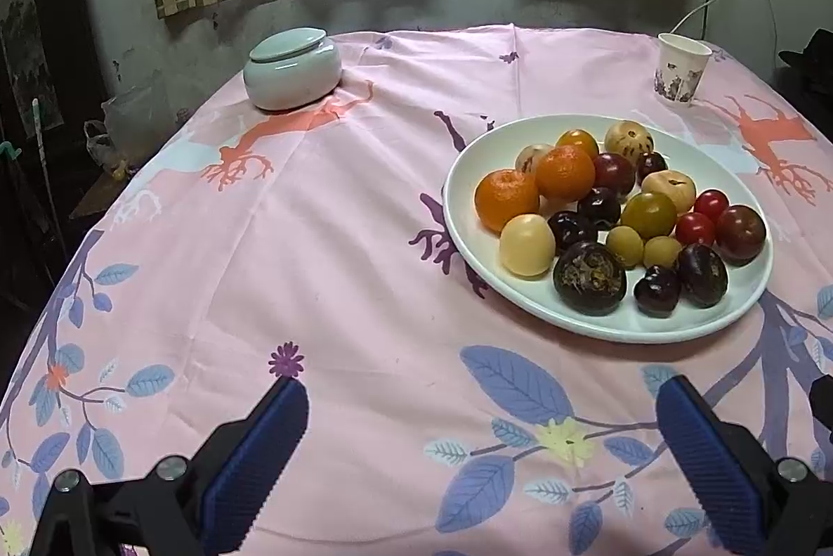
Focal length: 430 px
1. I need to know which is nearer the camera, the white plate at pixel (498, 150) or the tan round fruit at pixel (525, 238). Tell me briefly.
Going with the tan round fruit.
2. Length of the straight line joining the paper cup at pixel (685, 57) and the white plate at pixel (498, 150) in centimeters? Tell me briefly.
Best guess: 28.3 centimeters.
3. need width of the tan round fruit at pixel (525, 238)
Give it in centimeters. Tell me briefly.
Just about 3.6 centimeters.
